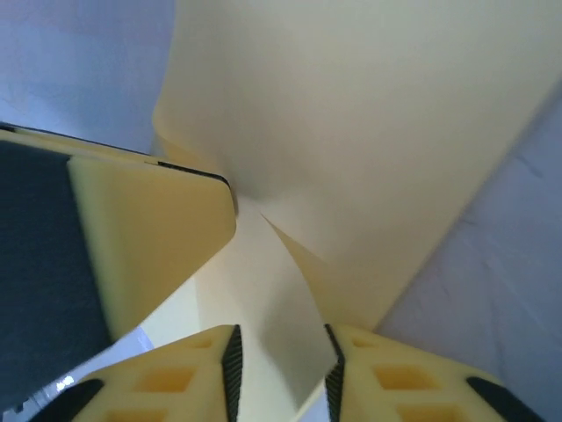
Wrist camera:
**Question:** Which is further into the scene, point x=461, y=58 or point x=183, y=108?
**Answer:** Point x=183, y=108.

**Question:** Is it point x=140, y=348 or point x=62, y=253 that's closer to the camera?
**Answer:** Point x=62, y=253.

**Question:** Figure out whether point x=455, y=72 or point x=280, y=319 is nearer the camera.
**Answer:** Point x=455, y=72.

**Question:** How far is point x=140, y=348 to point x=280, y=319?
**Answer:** 4.0 inches.

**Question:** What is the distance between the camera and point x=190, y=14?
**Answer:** 4.0 inches.

